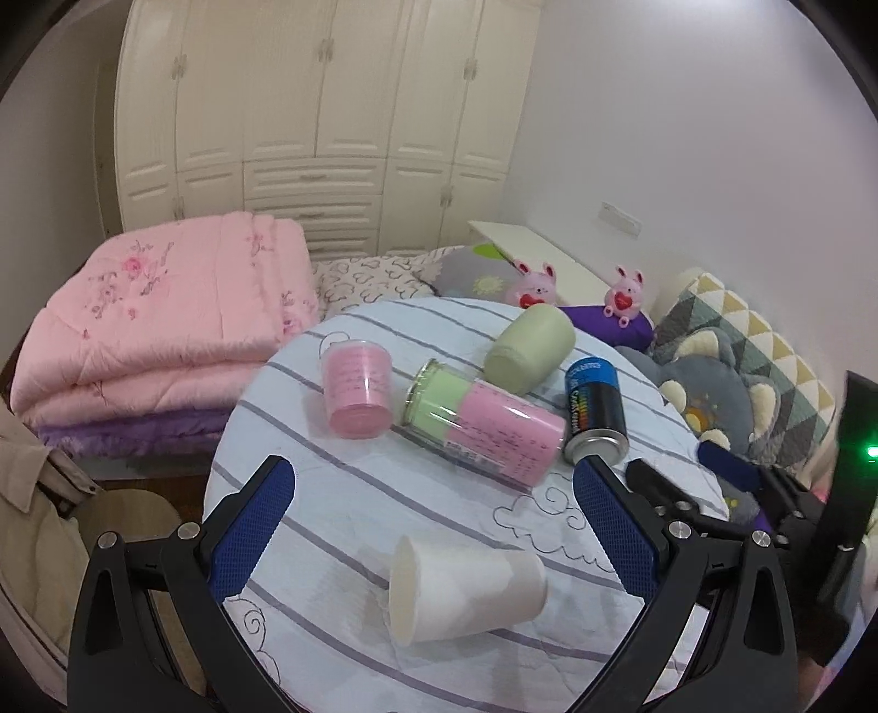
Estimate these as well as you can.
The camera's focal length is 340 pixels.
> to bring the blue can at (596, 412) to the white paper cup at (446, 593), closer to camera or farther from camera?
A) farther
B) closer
B
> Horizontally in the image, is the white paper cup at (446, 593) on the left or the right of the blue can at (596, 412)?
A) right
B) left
B
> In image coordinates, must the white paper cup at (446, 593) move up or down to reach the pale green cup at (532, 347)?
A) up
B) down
A
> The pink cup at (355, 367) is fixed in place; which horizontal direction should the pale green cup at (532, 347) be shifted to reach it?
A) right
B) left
B
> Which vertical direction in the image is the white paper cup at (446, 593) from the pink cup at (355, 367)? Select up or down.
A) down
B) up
A
